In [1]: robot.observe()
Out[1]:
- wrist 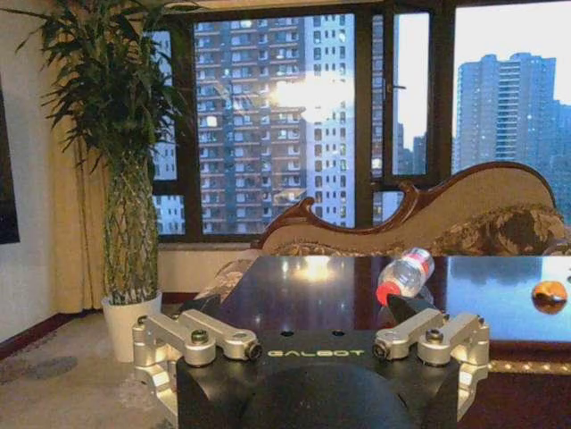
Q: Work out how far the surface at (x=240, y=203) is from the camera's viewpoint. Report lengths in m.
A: approximately 2.54 m
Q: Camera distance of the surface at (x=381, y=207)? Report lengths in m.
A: approximately 2.52 m
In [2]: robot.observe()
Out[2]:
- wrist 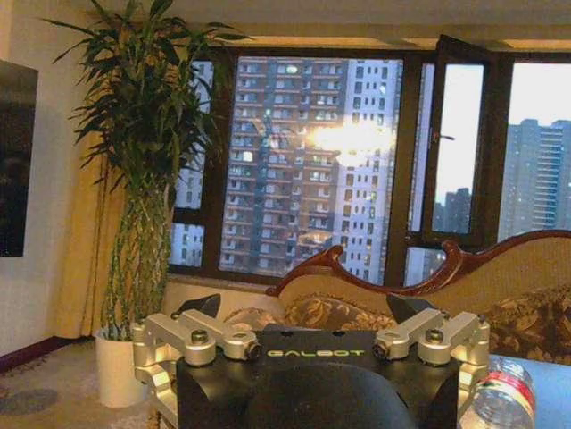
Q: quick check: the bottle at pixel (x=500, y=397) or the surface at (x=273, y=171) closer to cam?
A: the bottle at pixel (x=500, y=397)
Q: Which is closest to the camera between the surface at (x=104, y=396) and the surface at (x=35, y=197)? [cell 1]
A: the surface at (x=104, y=396)
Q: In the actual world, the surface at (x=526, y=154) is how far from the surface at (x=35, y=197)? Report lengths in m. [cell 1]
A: approximately 3.12 m
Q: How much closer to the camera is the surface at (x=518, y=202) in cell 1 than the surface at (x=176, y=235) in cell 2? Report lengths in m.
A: 0.68 m
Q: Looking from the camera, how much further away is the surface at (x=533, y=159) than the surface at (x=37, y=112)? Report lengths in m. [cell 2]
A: approximately 0.47 m
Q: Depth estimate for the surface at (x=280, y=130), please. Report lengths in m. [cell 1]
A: approximately 2.48 m
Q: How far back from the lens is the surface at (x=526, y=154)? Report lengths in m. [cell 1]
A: approximately 2.45 m
